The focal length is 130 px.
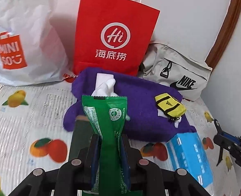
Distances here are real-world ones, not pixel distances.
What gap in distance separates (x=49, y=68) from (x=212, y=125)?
660 millimetres

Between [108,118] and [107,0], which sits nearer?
[108,118]

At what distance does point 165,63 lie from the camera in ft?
1.40

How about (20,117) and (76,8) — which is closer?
(20,117)

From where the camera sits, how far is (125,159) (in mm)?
82

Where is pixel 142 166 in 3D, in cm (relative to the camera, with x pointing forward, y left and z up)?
(7.1, -1.5, -4.3)

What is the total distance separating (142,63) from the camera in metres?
0.45

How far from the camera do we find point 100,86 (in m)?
0.29

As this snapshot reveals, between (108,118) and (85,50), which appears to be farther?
(85,50)

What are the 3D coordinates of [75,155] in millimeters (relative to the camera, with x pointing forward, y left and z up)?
(169, 67, -87)

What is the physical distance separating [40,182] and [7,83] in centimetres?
38.5

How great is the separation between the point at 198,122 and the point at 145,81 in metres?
0.27

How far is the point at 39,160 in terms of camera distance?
0.19 metres

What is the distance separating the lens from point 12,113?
230 millimetres

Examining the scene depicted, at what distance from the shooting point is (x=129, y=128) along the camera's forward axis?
0.27 meters

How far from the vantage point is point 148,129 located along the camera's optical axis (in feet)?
0.93

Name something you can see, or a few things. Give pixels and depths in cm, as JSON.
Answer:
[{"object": "green foil sachet", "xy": [109, 128], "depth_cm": 12.3}]

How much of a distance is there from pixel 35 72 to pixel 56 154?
8.34 inches
